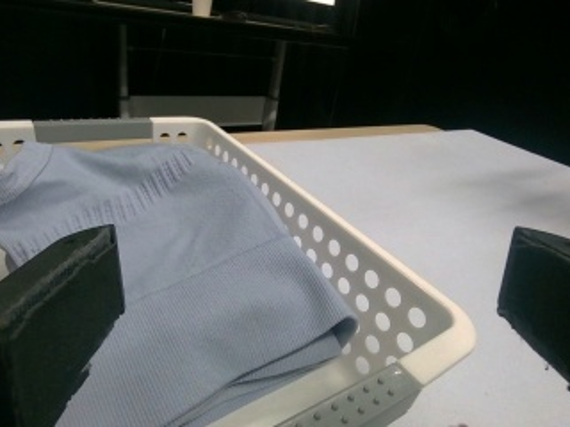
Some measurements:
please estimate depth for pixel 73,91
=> 1.511 metres.
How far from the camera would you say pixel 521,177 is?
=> 0.569 metres.
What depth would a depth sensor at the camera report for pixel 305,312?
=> 0.184 metres.
